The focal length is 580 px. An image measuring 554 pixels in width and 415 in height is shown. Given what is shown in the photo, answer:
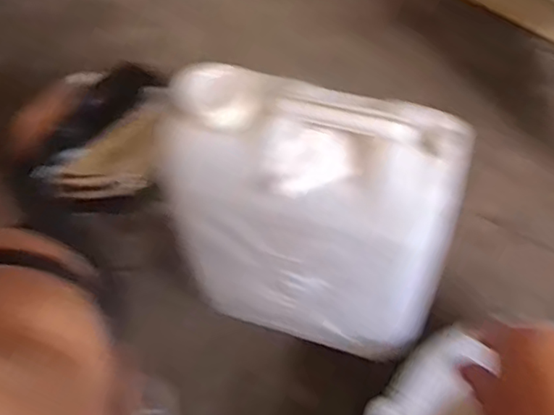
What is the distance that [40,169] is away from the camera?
0.817 m

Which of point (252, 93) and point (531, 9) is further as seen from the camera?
point (531, 9)

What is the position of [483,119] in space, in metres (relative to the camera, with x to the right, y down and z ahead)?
(0.457, -0.197, 1.246)

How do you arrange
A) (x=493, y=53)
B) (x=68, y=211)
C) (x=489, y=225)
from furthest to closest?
(x=493, y=53), (x=489, y=225), (x=68, y=211)

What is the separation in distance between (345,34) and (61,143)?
2.991 ft

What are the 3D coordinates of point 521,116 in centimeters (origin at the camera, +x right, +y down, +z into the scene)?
(52.8, -19.6, 121.0)

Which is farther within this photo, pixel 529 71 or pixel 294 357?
pixel 529 71

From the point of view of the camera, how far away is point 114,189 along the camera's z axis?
2.760 ft

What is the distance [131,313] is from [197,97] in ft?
1.136

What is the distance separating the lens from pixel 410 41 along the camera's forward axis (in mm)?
1417

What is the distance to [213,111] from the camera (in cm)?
64.7

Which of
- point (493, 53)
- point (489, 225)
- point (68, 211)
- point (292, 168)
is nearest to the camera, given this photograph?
point (292, 168)

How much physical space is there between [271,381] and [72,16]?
101.8 cm

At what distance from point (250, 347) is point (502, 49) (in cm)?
85.8

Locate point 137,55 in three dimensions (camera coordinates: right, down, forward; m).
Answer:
(-0.342, -0.377, 1.404)

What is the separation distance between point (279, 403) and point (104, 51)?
955 millimetres

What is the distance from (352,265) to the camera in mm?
724

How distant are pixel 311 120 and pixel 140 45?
0.919 m

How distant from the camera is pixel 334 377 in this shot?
83.8 centimetres

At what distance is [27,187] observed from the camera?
81.2 cm

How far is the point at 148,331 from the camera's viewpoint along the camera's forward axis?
0.846 metres

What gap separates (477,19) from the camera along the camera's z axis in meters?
1.278

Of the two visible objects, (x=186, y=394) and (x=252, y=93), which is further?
(x=186, y=394)
